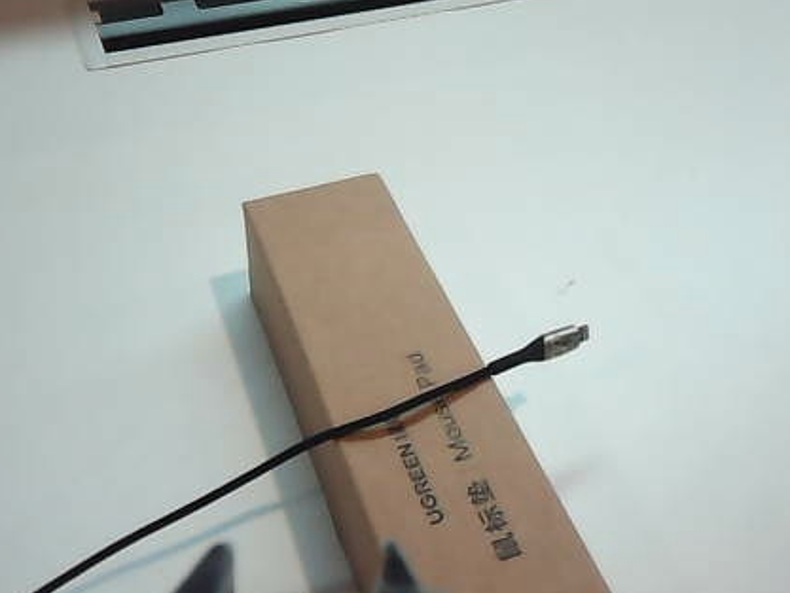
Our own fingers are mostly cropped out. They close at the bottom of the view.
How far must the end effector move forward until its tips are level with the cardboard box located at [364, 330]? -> Around 0.212 m
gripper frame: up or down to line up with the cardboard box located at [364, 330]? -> Down
